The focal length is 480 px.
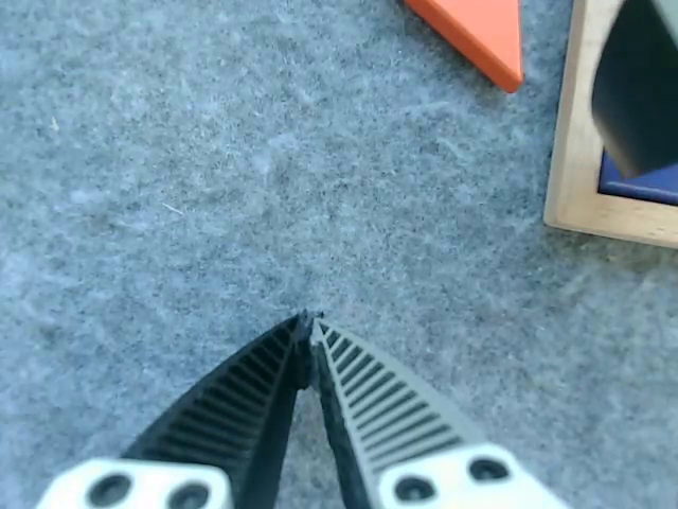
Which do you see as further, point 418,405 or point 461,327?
point 461,327

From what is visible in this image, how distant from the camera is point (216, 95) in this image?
0.134 m

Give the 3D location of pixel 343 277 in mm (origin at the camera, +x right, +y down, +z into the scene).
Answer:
(2, 6, 131)

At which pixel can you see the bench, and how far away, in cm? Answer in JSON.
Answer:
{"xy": [160, 158], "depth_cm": 13.4}

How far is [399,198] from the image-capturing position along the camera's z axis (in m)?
0.132

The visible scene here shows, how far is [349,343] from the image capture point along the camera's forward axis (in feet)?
0.364

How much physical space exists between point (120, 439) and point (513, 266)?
11.6 cm

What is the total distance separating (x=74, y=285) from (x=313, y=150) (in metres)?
0.075

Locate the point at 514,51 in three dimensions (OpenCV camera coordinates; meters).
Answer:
(0.045, -0.052, 0.124)

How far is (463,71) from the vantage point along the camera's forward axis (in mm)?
134

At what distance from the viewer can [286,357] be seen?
0.353ft

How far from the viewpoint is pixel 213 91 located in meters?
0.135

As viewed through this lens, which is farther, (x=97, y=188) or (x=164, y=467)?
(x=97, y=188)

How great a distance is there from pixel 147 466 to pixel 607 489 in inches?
4.58

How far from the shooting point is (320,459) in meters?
0.127

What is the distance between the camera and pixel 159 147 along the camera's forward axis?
134mm

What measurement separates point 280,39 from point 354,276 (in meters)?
0.070
